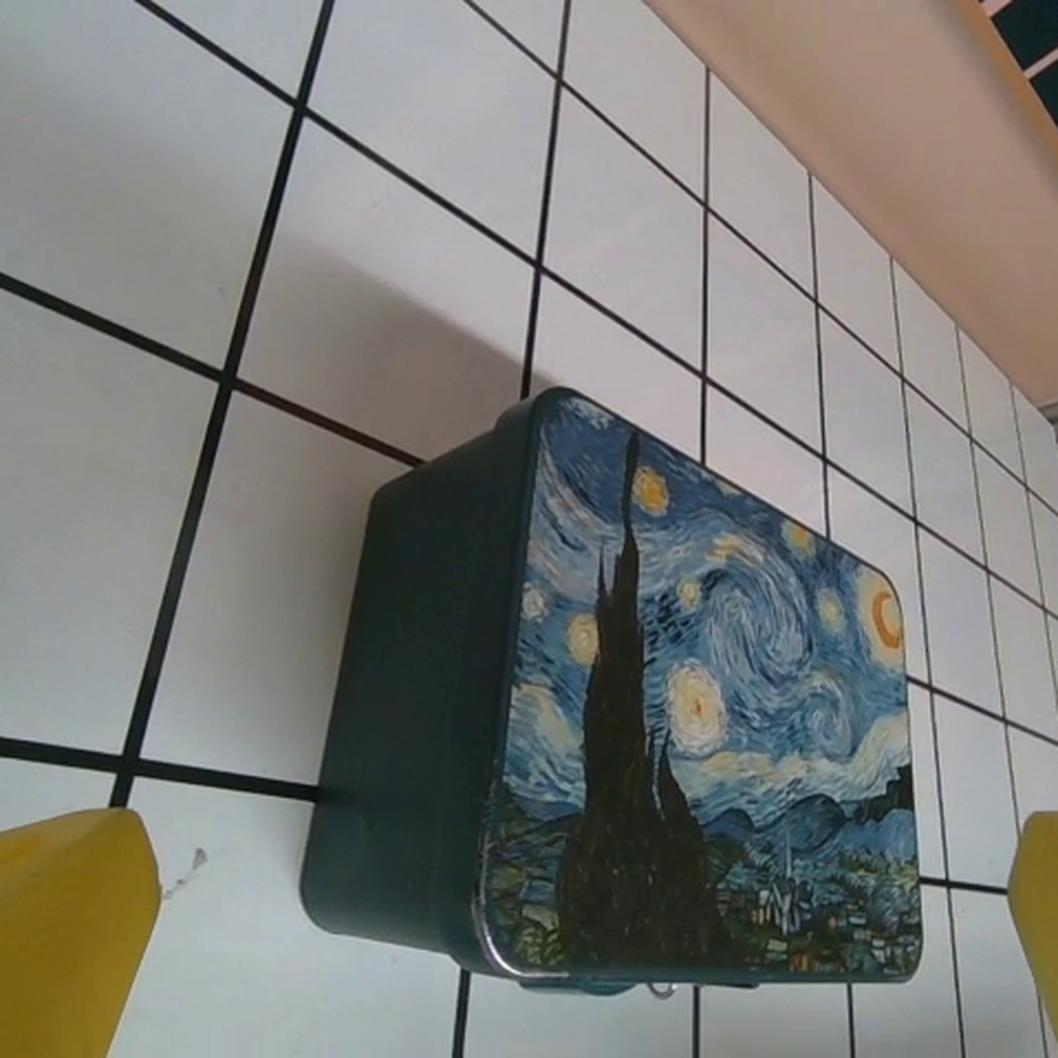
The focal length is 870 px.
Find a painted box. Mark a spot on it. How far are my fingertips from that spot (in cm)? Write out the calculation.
Where the fingertips would meet: pixel (584, 851), depth ~ 9.4 cm
Painted box: pixel (616, 748), depth ~ 19.2 cm
Forward = object depth - fingertip depth = 19.2 - 9.4 = 9.8 cm
Right of the fingertips ~ 0.9 cm
Down from the fingertips ~ 1.3 cm
Total distance = sqrt(forward**2 + right**2 + down**2) = sqrt(9.8**2 + 0.9**2 + 1.3**2) = 9.9 cm
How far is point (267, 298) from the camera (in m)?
0.244
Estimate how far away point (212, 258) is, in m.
0.235
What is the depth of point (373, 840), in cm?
19.3
